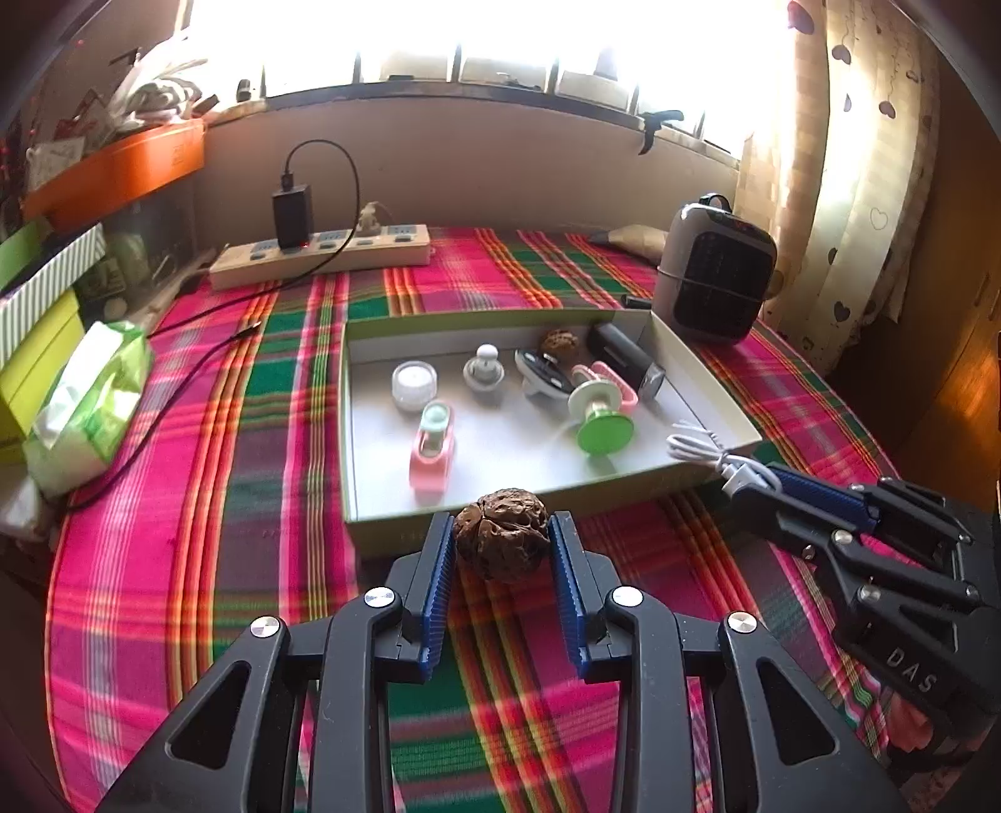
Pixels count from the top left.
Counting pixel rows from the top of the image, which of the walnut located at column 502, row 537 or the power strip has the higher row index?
the walnut
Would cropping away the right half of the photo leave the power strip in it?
yes
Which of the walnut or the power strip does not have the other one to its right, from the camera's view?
the walnut
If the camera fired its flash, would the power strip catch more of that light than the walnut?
no
